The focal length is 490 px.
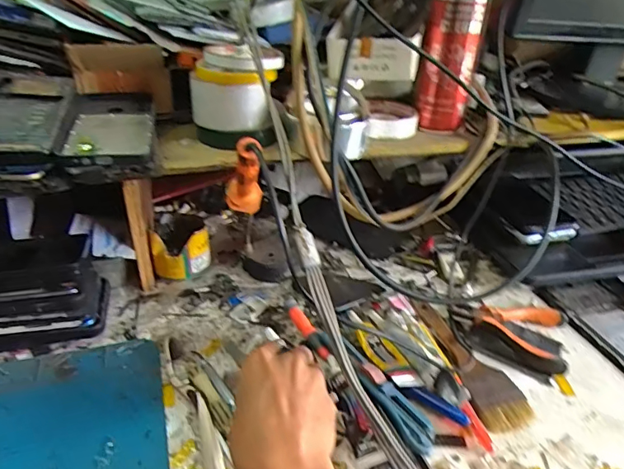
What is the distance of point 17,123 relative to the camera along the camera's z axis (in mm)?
433

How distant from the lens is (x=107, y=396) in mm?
417

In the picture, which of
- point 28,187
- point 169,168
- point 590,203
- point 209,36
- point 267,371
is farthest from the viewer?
point 590,203

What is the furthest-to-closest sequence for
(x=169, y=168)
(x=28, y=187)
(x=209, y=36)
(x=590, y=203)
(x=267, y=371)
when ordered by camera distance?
(x=590, y=203), (x=209, y=36), (x=169, y=168), (x=28, y=187), (x=267, y=371)

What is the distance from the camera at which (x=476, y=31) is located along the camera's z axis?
0.535 metres

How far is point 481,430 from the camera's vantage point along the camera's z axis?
0.383 meters

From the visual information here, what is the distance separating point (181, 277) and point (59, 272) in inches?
5.56

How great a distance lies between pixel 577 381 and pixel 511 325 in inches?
3.07

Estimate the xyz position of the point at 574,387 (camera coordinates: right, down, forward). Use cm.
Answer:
(23.3, 13.6, 43.6)

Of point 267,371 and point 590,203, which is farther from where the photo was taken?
point 590,203

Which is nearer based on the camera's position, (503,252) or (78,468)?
(78,468)

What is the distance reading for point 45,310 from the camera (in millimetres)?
443

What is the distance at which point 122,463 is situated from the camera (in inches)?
13.96

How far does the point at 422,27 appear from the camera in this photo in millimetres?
536

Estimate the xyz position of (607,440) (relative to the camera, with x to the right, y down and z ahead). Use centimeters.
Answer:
(23.5, 16.4, 39.1)

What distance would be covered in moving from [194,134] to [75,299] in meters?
0.221

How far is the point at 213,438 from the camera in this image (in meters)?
0.360

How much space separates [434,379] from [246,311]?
20.3cm

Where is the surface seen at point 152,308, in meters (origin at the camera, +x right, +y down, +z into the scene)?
(-0.170, 0.079, 0.521)

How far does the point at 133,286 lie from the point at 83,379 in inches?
5.59

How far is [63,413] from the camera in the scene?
0.398m

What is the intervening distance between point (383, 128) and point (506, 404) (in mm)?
312

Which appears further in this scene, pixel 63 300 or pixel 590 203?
pixel 590 203
